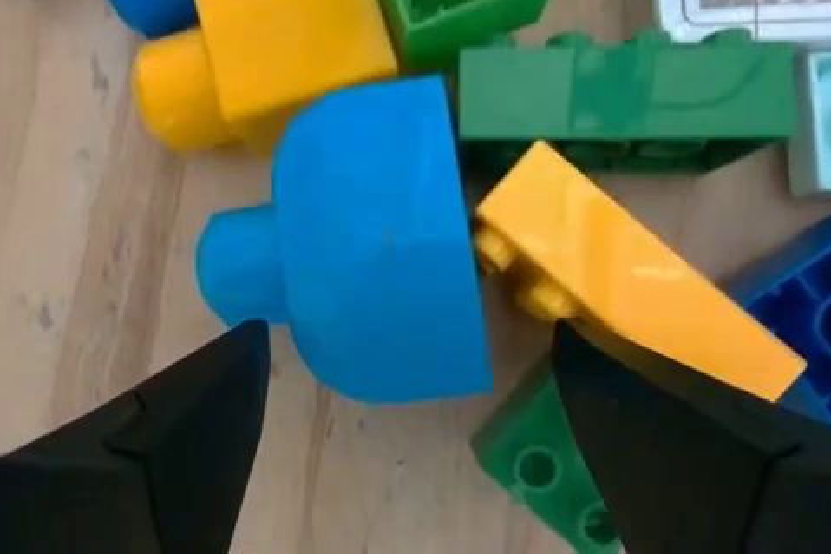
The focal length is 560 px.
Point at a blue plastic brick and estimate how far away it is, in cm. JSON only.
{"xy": [340, 261], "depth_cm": 11.0}
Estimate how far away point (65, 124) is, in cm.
15.2
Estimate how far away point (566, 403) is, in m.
0.10
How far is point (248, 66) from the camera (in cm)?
11.7
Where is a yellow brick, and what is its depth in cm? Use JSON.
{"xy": [594, 270], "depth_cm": 10.5}
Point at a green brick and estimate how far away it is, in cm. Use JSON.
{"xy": [653, 105], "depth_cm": 11.0}
